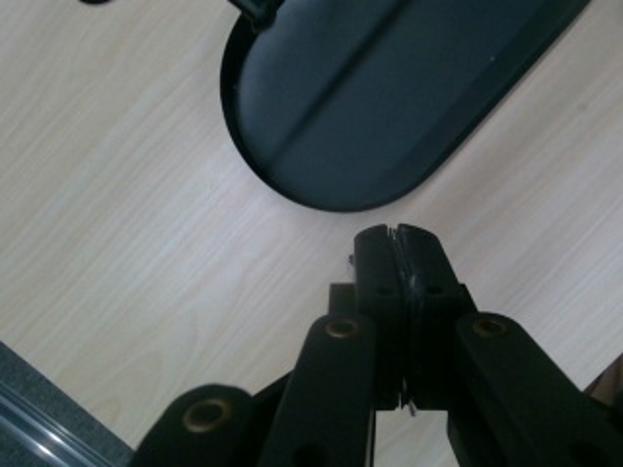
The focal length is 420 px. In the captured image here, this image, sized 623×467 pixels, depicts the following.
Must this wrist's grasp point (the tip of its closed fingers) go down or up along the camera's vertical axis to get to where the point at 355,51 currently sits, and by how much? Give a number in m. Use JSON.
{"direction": "up", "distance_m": 0.128}

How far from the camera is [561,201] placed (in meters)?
0.280

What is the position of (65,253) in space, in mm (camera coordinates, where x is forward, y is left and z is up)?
(314, 173, -15)

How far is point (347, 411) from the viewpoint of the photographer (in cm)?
5.5

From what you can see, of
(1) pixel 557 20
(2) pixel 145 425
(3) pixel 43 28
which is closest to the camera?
(1) pixel 557 20

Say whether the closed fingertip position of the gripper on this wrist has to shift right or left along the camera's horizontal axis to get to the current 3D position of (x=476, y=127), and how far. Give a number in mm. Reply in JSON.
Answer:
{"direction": "right", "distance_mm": 92}

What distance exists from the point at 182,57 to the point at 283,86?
7.1cm

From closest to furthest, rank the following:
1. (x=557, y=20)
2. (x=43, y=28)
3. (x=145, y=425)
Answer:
(x=557, y=20) < (x=43, y=28) < (x=145, y=425)

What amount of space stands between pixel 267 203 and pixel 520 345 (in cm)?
24.5

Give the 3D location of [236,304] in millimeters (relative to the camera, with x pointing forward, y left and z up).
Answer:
(308, 53, -51)

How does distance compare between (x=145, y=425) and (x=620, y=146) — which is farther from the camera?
(x=145, y=425)

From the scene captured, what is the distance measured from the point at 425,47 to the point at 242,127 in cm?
13.4

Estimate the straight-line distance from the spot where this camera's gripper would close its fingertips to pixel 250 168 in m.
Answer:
0.186

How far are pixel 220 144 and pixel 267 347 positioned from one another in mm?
147

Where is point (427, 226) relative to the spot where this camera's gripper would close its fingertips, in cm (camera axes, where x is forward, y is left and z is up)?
(17.9, -6.0, 1.1)

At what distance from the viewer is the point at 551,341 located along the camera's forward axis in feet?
0.957

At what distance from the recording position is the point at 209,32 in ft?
0.947

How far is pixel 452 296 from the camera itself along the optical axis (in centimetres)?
8.1

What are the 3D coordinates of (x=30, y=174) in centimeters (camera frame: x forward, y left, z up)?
(31.0, 19.4, 4.1)

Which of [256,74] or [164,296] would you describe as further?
[164,296]

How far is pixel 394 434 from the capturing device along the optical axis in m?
0.310

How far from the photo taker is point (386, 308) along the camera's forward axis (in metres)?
0.083

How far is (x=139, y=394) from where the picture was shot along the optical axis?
0.322 meters

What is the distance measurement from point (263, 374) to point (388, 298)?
0.252 m

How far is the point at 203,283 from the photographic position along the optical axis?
12.14 inches

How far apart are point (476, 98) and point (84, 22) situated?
26.8cm
